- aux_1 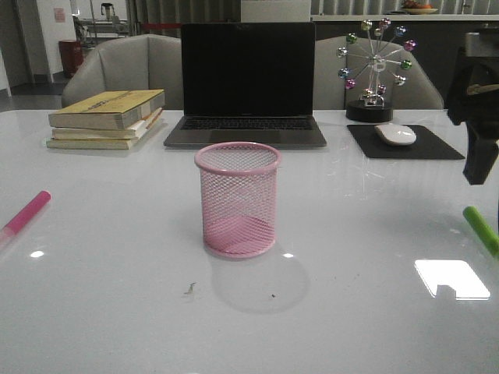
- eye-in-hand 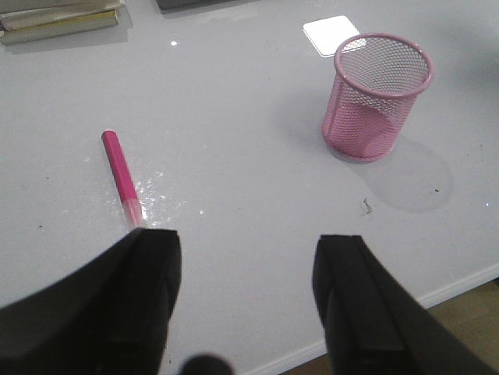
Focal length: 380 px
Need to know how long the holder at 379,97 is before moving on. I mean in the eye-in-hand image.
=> 124 millimetres or so.
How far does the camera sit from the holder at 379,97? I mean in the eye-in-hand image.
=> Estimated at 330 millimetres.
